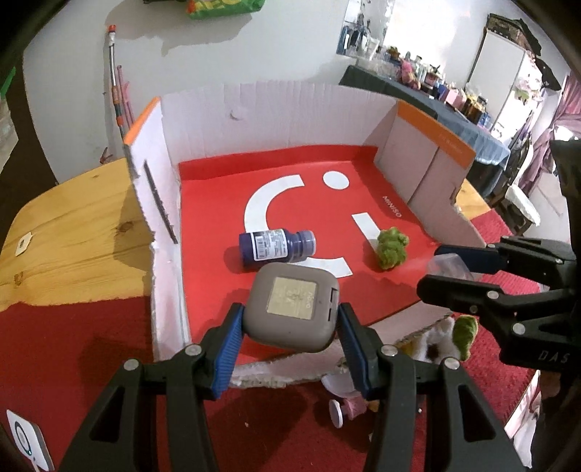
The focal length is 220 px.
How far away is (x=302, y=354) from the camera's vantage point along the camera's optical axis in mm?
135

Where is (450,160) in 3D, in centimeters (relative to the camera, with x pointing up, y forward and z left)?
(9.7, 17.8, -16.9)

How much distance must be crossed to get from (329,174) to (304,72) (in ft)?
3.607

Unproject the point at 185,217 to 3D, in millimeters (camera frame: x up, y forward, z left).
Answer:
(33, 199, 103)

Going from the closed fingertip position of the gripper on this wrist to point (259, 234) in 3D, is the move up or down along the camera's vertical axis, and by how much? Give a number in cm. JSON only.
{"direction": "up", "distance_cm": 4.8}

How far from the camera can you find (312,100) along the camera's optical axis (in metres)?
0.201

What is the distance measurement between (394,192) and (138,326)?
31.3 cm

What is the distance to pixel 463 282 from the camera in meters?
0.093

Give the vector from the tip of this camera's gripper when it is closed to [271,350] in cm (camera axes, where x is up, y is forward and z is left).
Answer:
(-3.1, 0.8, 1.3)

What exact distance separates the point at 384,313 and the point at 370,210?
0.121m

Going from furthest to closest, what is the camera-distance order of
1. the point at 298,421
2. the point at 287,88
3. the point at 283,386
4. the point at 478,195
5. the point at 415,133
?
the point at 478,195, the point at 415,133, the point at 287,88, the point at 298,421, the point at 283,386

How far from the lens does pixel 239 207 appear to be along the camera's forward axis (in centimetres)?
21.4

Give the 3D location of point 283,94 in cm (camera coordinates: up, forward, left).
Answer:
(16.2, 18.7, 0.8)

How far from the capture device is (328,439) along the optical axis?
0.112 metres

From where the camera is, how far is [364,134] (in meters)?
0.250

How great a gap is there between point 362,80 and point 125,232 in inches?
48.88

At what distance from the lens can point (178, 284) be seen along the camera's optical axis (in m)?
0.158

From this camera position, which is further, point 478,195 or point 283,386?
point 478,195

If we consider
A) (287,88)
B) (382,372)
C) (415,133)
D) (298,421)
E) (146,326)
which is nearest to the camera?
(382,372)

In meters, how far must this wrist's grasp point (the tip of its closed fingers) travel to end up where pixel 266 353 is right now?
0.037

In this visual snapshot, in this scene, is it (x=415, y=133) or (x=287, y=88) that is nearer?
(x=287, y=88)

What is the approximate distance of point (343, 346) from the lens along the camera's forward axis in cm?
10.1

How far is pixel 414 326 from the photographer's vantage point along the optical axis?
0.401 feet

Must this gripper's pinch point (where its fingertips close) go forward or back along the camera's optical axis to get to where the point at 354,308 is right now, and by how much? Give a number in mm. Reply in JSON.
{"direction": "forward", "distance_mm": 34}

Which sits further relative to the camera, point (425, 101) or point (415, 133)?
point (425, 101)

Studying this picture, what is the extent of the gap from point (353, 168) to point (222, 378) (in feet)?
0.916

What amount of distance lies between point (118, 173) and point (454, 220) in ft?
1.462
